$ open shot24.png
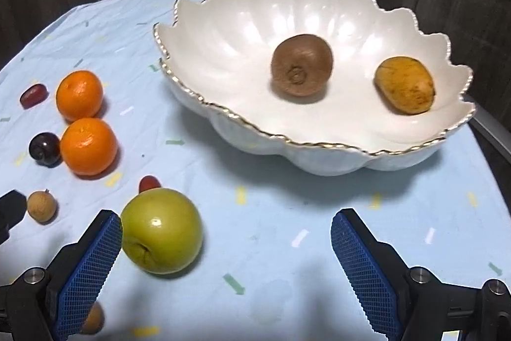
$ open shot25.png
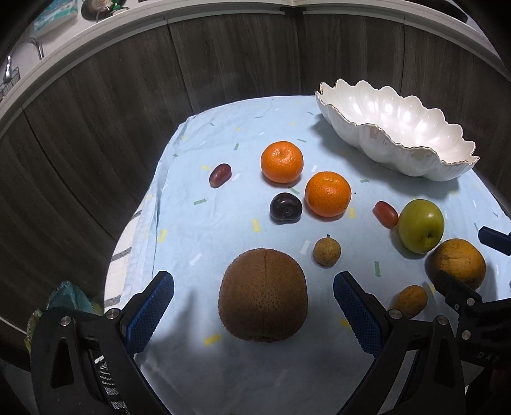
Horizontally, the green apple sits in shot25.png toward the right.
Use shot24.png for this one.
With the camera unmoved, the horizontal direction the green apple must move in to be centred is right.
